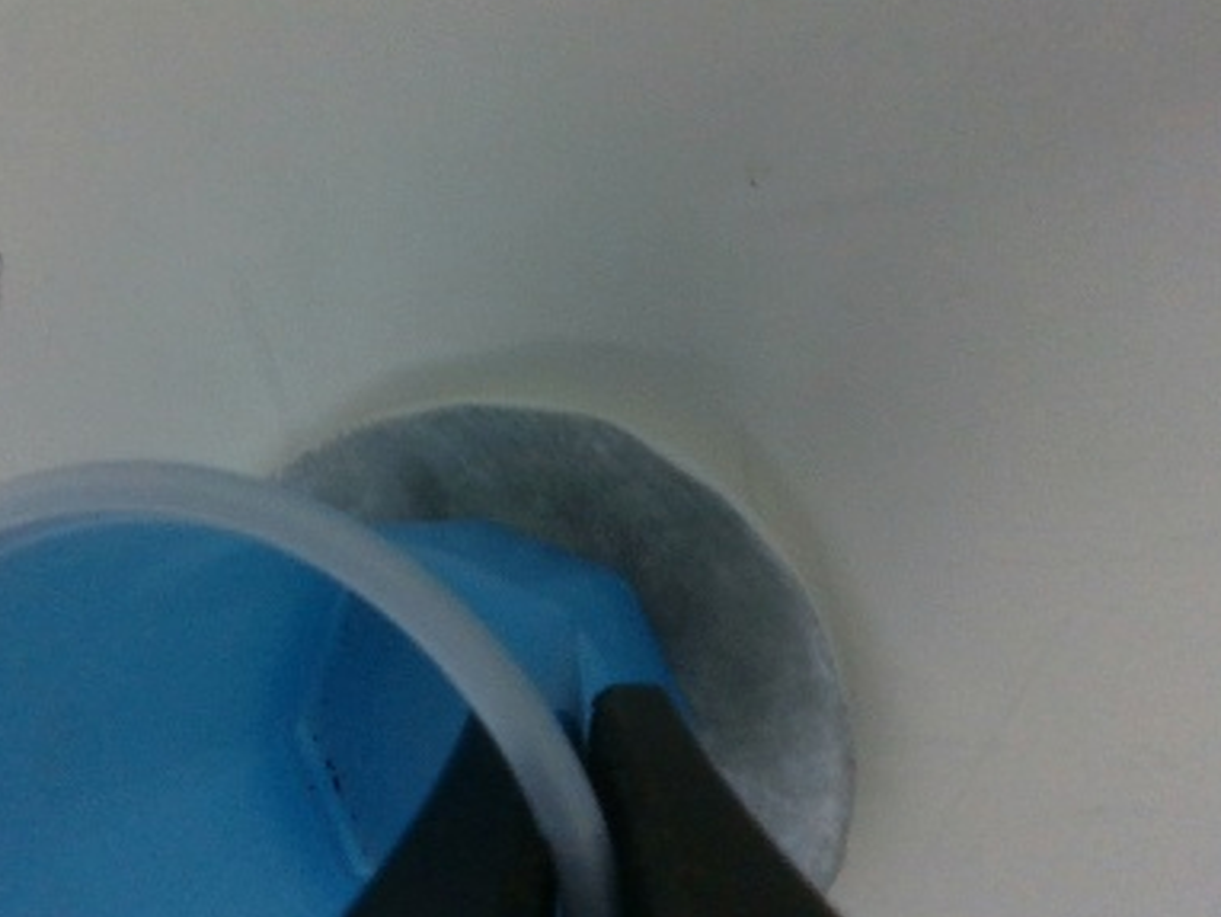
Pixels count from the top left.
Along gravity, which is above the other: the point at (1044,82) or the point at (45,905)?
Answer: the point at (45,905)
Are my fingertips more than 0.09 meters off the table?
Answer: nope
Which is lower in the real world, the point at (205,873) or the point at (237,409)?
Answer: the point at (237,409)
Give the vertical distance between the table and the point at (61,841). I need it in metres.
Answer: ~0.038 meters
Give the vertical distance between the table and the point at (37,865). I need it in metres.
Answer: ~0.040 meters
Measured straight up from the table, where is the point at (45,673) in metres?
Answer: ~0.034 meters
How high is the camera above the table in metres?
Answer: ~0.178 meters
